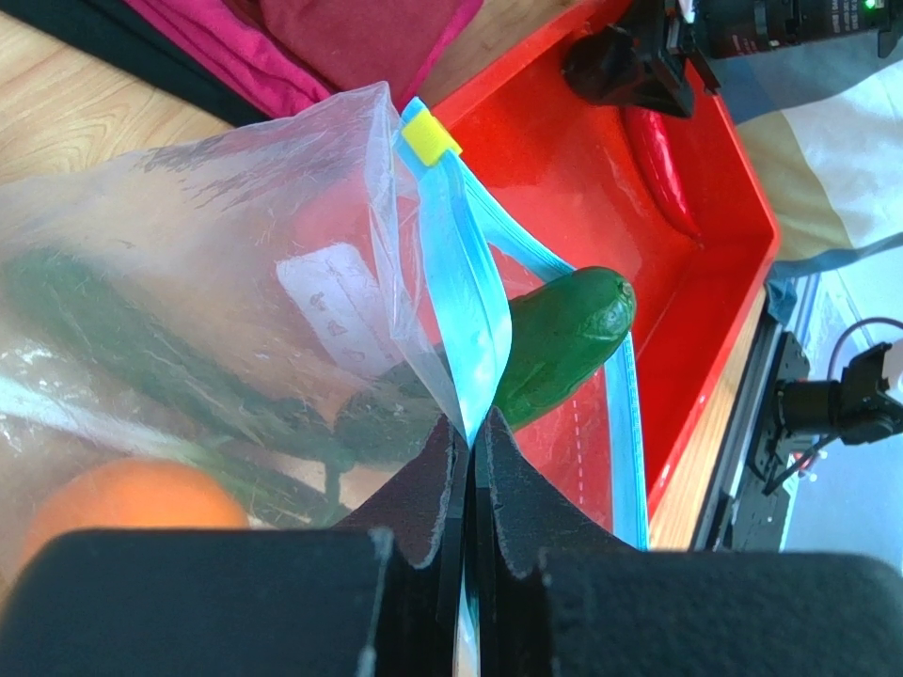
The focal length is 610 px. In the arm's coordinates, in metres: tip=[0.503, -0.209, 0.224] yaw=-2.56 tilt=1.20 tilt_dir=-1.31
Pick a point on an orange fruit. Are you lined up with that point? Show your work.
Orange fruit: at (133, 500)
Where the gripper would land if it went straight down: (218, 445)
Error right in the image ~ -0.046 m
Error up in the image ~ -0.024 m
Image right, in the arm's axes = (cos(yaw), sin(yaw)) = (cos(-2.56), sin(-2.56)) = (-0.836, -0.549)
Image up, in the arm's axes = (-sin(yaw), cos(yaw)) = (0.549, -0.836)
Move = error right * image right + error up * image up = -0.046 * (-0.836, -0.549) + (-0.024) * (0.549, -0.836) = (0.025, 0.045) m
Goal = tip + move = (0.503, -0.209) + (0.025, 0.045) = (0.528, -0.164) m
Distance to move = sqrt(0.025**2 + 0.045**2) = 0.051 m
Lined up (within 0.02 m)? 0.051 >= 0.02, so no
